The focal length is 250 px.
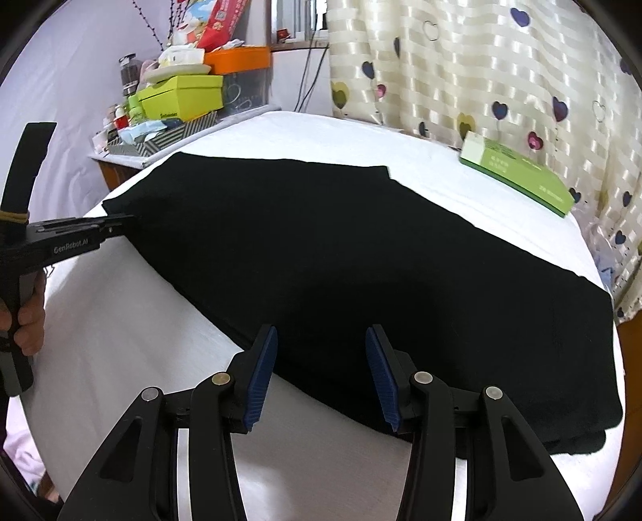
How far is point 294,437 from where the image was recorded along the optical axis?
10.5cm

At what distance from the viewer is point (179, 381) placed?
12.0cm

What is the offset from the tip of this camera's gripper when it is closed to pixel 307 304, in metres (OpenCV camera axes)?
(-0.008, -0.016, 0.019)

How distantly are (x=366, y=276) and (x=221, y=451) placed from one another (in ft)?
0.442

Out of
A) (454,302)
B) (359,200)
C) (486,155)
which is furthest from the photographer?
(486,155)

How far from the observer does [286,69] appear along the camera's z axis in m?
0.574

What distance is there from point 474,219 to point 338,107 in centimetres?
45.3

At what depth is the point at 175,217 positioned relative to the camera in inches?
8.41

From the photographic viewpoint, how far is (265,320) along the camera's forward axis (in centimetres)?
14.2

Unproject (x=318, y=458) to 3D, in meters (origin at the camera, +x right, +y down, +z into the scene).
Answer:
(0.000, 0.094, 0.098)

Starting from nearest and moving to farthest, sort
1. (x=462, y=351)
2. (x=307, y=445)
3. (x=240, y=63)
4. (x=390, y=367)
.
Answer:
(x=390, y=367) < (x=307, y=445) < (x=462, y=351) < (x=240, y=63)

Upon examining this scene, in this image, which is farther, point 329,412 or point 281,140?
point 281,140

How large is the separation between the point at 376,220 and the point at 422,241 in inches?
1.66

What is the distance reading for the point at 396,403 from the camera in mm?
68

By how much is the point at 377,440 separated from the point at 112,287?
233 millimetres

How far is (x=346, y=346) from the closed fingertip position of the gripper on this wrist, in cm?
1.5

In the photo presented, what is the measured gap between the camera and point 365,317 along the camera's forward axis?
0.142 m

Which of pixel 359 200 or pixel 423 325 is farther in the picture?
pixel 359 200

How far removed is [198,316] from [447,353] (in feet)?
0.521

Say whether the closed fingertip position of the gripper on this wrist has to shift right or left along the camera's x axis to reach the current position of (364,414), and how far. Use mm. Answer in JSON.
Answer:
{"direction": "right", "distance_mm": 23}

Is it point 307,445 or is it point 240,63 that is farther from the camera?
point 240,63

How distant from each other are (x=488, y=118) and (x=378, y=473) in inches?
25.32

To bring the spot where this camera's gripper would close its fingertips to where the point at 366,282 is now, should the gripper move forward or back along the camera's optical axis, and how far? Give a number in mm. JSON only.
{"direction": "forward", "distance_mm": 29}

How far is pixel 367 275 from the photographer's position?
162 mm

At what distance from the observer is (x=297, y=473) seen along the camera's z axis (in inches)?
3.60

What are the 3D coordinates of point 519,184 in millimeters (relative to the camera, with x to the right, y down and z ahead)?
(343, -146, 302)

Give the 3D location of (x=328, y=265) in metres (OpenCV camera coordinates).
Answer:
(0.007, -0.003, 0.169)
